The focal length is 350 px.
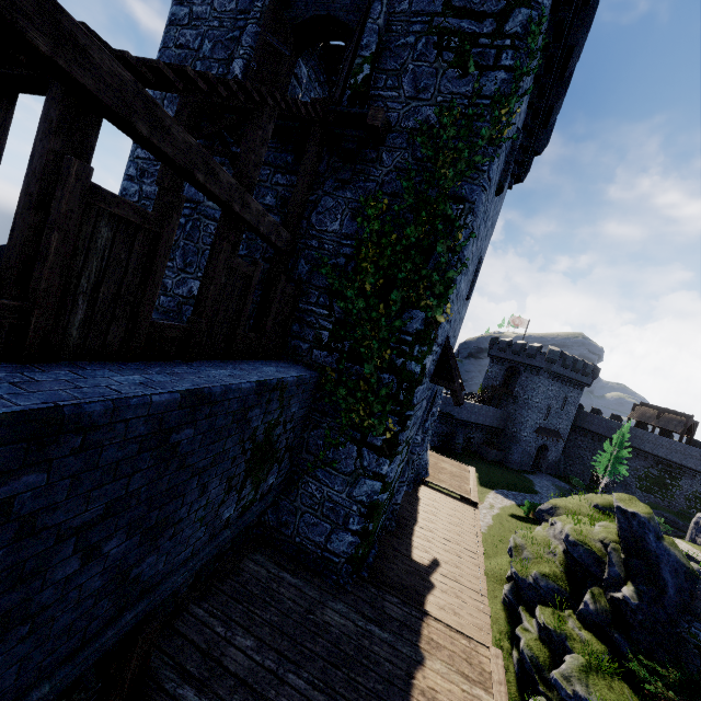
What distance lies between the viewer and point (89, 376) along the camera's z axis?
10.1 ft

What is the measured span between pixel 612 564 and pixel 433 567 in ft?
33.9

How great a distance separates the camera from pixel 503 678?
244 inches

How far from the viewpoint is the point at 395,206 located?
724 cm

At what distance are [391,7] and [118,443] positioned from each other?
1005 cm

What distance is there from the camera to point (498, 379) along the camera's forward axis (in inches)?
2119

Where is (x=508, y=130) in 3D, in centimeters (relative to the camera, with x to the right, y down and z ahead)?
(343, -476, 759)

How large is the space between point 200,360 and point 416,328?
417 centimetres

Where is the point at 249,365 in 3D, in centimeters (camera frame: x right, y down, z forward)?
(-173, 25, 598)

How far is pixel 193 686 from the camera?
4578 millimetres

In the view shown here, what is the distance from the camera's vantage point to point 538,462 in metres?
52.0

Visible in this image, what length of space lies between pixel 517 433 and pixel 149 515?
174 ft

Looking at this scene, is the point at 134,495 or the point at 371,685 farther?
the point at 371,685

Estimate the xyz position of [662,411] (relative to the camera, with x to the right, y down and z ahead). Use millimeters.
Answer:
(42369, 8265, 47656)

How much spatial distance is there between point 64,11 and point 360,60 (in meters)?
6.88

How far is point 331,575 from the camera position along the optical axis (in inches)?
289

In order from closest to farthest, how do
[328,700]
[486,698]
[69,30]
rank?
[69,30]
[328,700]
[486,698]

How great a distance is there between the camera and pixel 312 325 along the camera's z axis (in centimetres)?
795

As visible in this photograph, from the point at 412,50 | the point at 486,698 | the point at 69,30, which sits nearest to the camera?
the point at 69,30

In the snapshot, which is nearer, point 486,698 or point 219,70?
point 486,698

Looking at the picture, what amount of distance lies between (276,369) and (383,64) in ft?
23.3

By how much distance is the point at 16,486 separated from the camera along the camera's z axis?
221 cm

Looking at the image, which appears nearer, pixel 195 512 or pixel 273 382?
pixel 195 512
